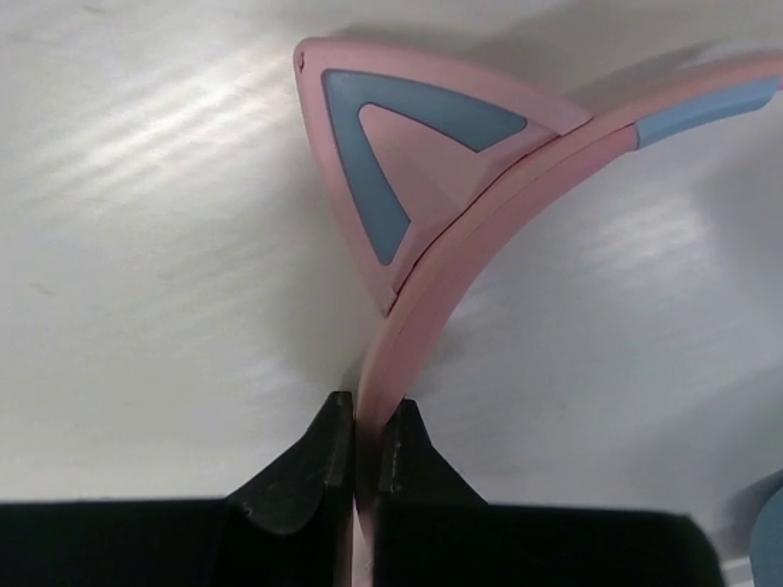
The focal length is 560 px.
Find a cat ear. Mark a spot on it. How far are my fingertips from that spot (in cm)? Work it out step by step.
Where the fingertips would meet: at (374, 407), depth ≈ 14.9 cm
Cat ear: at (414, 131), depth ≈ 10.2 cm
Forward = object depth − fingertip depth = 10.2 − 14.9 = -4.7 cm
Right of the fingertips ≈ 0.9 cm
Down from the fingertips ≈ -5.6 cm
Total distance = √(forward² + right² + down²) = √((-4.7)² + 0.9² + (-5.6)²) = 7.4 cm
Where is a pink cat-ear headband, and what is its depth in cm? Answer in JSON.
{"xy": [443, 152], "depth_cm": 10.3}
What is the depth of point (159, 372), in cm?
14.4
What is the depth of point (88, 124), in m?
0.12
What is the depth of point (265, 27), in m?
0.11
